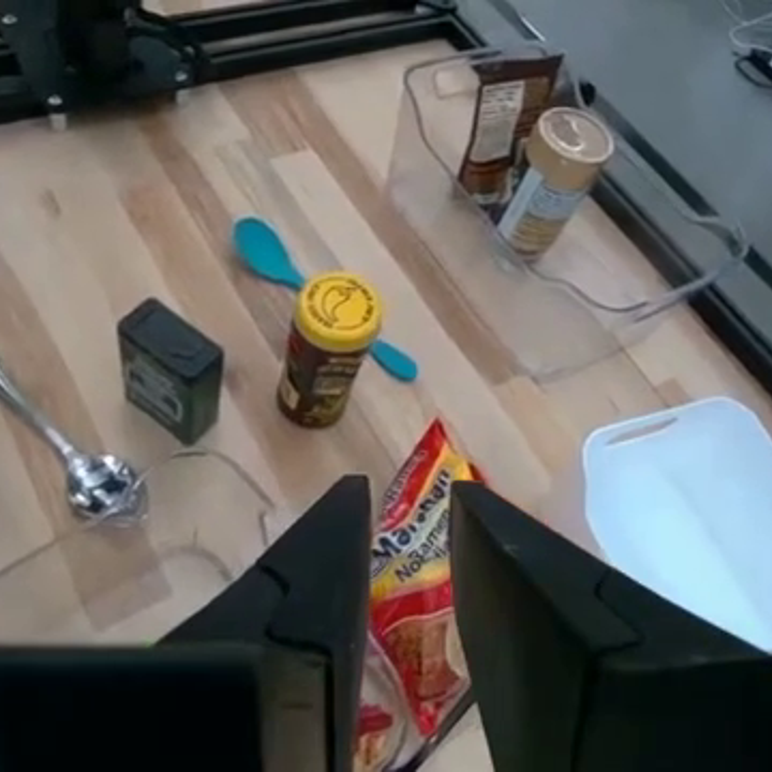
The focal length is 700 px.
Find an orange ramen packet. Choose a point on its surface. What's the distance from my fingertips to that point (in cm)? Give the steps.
Where the fingertips would meet: pixel (415, 508), depth ≈ 10.9 cm
Orange ramen packet: pixel (412, 620), depth ≈ 37.7 cm
Ahead = object depth - fingertip depth = 37.7 - 10.9 = 26.8 cm
Right of the fingertips ≈ 2.5 cm
Down from the fingertips ≈ 10.7 cm
Total distance = √(ahead² + right² + down²) = √(26.8² + 2.5² + 10.7²) = 29.0 cm
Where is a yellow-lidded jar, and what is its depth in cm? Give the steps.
Pixel: (335, 329)
Edge pixels: (287, 339), (362, 358)
Apparent size = √((362 - 287)² + (358 - 339)²) = 77 px
True size ≈ 4.5 cm
Distance from the camera = focal length · true size / apparent size = 700 · 4.5 / 77 = 40.9 cm
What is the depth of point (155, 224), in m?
0.536
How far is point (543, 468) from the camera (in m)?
0.496
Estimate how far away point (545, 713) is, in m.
0.067
